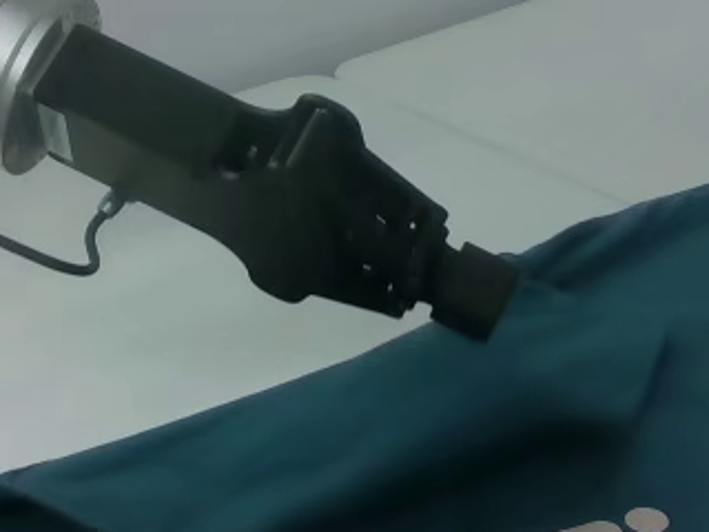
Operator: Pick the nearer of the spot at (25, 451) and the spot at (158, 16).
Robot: The spot at (25, 451).
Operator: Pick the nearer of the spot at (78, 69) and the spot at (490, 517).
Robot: The spot at (78, 69).
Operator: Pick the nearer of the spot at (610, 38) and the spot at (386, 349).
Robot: The spot at (386, 349).
